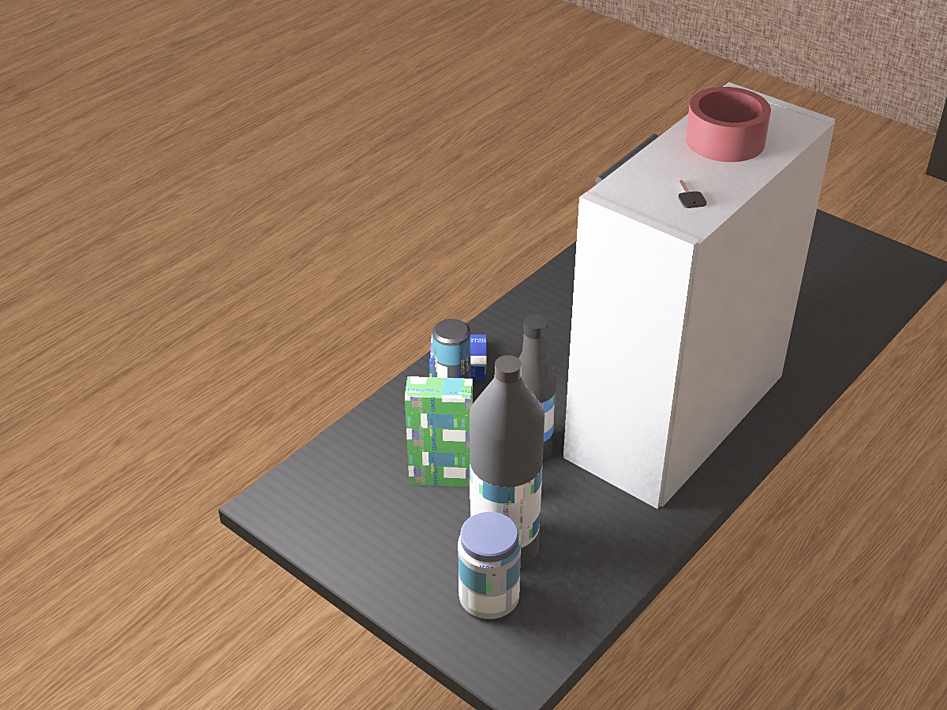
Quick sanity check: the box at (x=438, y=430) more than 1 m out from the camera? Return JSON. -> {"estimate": true}
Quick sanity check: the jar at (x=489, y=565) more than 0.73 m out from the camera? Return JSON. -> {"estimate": true}
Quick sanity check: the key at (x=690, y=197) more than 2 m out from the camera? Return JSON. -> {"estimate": false}
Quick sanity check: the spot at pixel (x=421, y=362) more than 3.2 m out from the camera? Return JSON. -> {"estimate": false}
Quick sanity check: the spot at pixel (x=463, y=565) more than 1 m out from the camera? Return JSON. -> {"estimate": true}
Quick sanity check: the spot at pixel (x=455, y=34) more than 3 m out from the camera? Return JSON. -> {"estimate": true}
